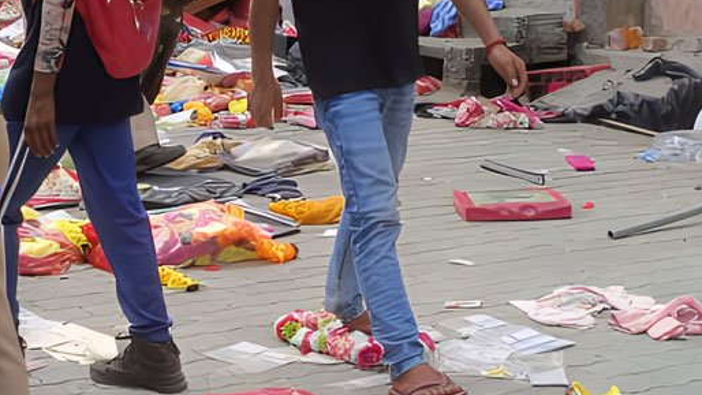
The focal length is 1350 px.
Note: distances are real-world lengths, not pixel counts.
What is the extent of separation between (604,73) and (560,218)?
3.20 m

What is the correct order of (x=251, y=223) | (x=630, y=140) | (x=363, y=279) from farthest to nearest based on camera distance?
(x=630, y=140) > (x=251, y=223) > (x=363, y=279)

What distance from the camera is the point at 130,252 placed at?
4.49 m

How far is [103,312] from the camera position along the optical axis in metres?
5.51

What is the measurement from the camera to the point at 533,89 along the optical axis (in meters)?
10.2

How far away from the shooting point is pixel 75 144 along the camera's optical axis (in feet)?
14.6

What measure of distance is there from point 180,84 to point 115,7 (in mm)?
6215

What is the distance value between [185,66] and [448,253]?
17.3 ft

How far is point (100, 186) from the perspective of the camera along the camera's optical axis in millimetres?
4443

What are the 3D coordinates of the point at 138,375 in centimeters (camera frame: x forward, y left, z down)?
(459, 72, 60)

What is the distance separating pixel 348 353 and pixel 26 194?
1.30 m

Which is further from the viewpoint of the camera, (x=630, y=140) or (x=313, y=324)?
(x=630, y=140)

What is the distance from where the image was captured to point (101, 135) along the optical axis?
4.39 meters

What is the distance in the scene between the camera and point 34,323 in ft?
17.3

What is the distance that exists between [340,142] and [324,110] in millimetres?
134

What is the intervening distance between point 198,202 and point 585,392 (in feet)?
10.6

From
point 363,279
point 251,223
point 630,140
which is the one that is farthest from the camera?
point 630,140

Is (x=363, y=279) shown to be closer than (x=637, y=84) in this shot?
Yes

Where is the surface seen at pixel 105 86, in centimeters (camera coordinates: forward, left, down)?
(432, 80, -36)

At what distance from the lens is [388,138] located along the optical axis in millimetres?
4641

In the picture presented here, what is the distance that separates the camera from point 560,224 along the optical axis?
6.84 m

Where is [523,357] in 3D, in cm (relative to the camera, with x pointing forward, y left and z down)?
(489, -59, 55)
